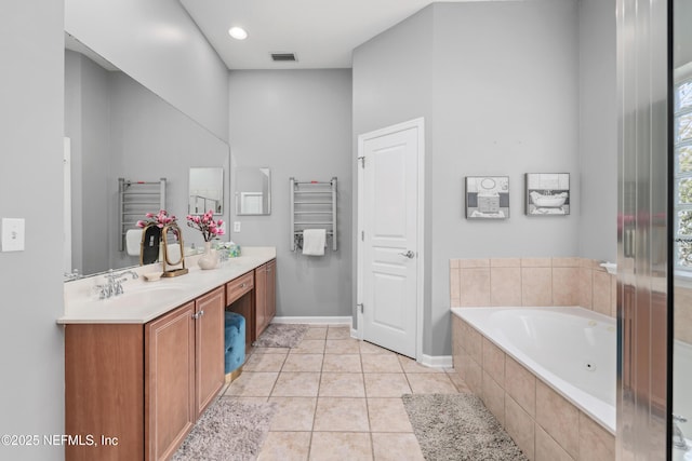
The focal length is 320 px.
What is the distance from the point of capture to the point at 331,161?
3.67 m

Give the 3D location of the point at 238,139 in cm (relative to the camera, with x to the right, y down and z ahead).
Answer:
(-123, -104, 366)

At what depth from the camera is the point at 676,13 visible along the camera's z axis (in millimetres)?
409

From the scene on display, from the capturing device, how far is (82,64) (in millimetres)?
1630

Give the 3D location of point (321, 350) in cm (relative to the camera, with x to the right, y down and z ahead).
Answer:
(-22, 109, 292)

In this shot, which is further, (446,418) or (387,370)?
(387,370)

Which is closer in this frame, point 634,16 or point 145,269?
point 634,16

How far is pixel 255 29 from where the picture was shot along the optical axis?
9.64 ft

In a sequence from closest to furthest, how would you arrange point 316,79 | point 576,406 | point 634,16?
point 634,16 < point 576,406 < point 316,79

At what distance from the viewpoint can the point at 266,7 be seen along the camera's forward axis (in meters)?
2.66

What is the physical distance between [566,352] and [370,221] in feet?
5.93

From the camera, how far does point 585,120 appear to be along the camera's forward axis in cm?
253

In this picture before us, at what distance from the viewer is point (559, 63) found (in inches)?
102

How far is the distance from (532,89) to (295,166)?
2.38 meters

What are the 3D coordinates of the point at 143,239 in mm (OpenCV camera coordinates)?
(-1328, 57, 2100)

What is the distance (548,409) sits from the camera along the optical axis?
144cm

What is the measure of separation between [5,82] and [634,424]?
74.3 inches

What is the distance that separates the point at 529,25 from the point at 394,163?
59.4 inches

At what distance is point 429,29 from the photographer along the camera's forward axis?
260 centimetres

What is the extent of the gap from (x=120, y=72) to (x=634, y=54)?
2384mm

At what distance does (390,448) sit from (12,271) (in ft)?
5.88

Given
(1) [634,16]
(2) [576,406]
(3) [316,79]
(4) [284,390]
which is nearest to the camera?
(1) [634,16]

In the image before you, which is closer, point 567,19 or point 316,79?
point 567,19
